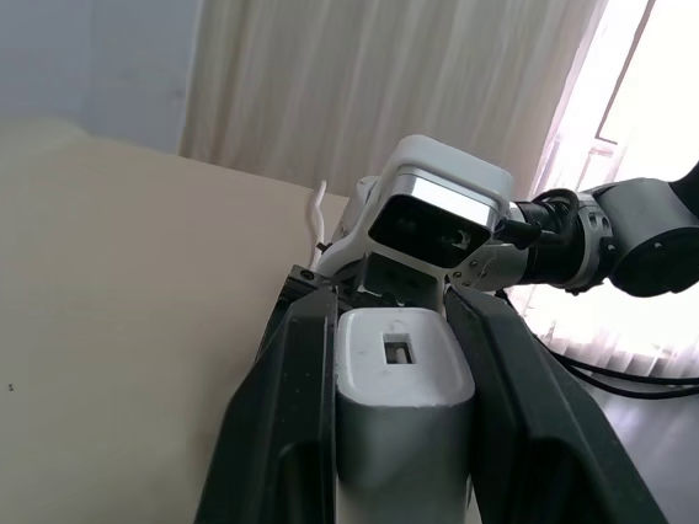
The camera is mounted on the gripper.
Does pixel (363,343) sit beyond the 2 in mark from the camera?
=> yes
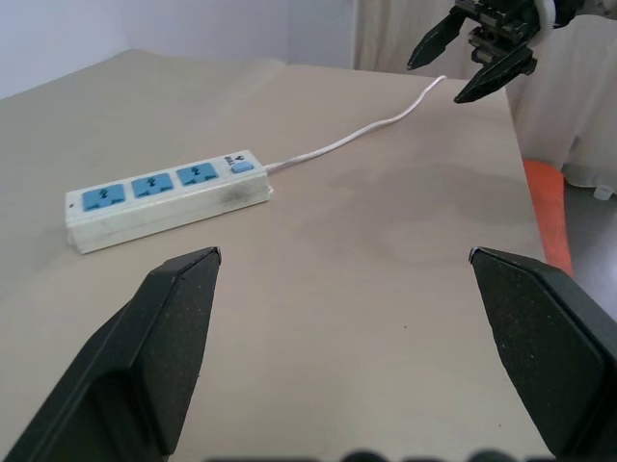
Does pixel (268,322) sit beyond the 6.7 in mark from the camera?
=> yes
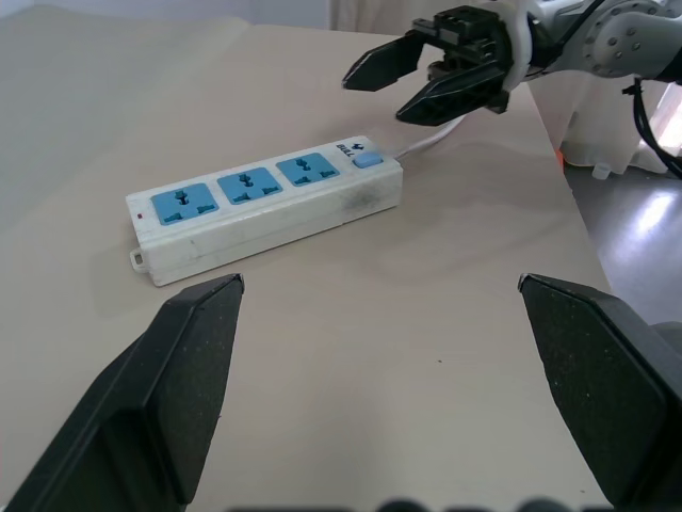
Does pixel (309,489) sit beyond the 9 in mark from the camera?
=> no
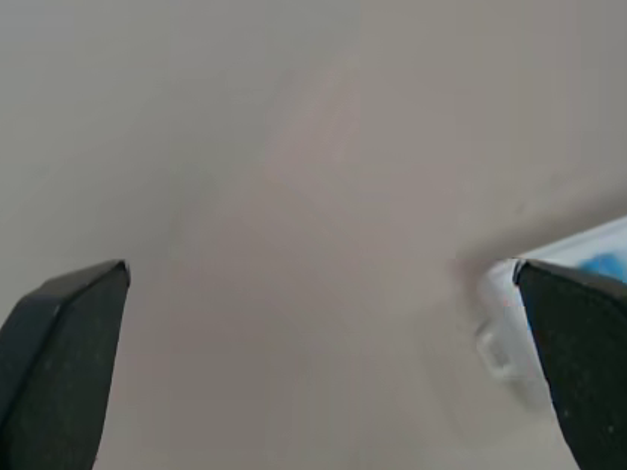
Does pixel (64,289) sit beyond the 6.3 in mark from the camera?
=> no
